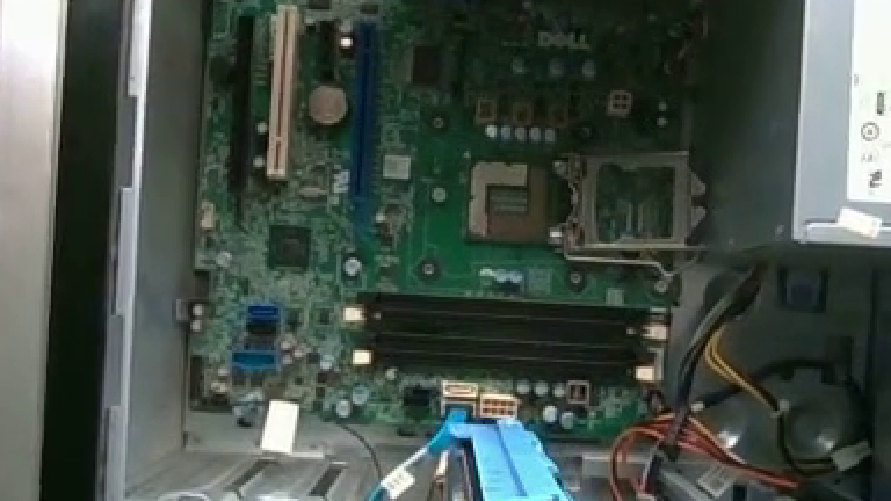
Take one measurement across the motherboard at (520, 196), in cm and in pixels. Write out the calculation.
Physical span ≈ 25.0 cm
Edges: (199, 176), (697, 208)
Span in the image = √((697 − 199)² + (208 − 176)²) = 499 px
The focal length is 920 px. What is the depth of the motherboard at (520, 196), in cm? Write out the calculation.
Distance from the camera = focal length × physical span ÷ span in the image = 920 × 25.0 ÷ 499 = 46.1 cm
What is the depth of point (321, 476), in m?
0.42
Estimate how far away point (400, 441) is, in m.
0.48
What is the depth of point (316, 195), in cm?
46.7
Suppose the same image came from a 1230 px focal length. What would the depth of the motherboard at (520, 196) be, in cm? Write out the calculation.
Distance from the camera = focal length × physical span ÷ span in the image = 1230 × 25.0 ÷ 499 = 61.6 cm
